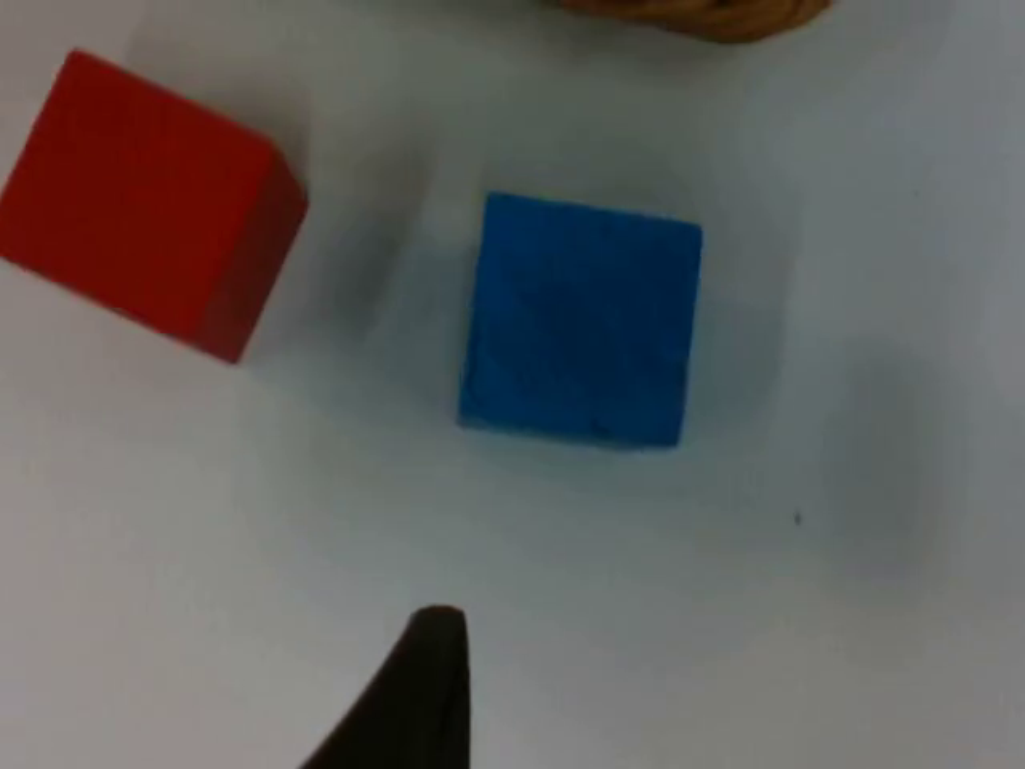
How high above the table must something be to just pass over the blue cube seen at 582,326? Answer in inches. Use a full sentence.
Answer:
The top of the blue cube seen at 582,326 is 2.0 inches above the table.
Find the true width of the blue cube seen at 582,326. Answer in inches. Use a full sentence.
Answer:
The blue cube seen at 582,326 is roughly 1.9 inches across.
